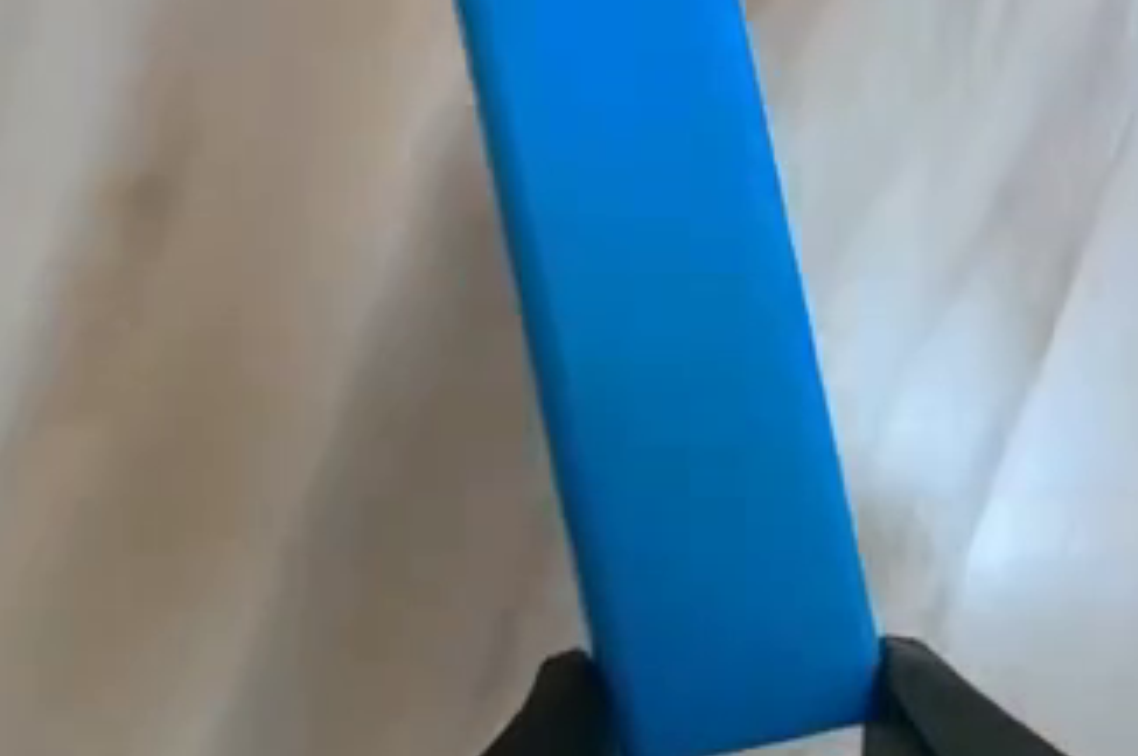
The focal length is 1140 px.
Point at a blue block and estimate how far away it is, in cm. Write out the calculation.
Position in the image: (621, 106)
Edges: (534, 356), (804, 298)
Apparent size = sqrt((804 - 534)^2 + (356 - 298)^2) = 276 px
Physical size: about 2.3 cm
Depth = focal length * physical size / apparent size = 1140 * 2.3 / 276 = 9.5 cm
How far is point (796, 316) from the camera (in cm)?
9.6
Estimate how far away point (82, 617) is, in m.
0.157
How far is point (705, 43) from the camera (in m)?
0.096
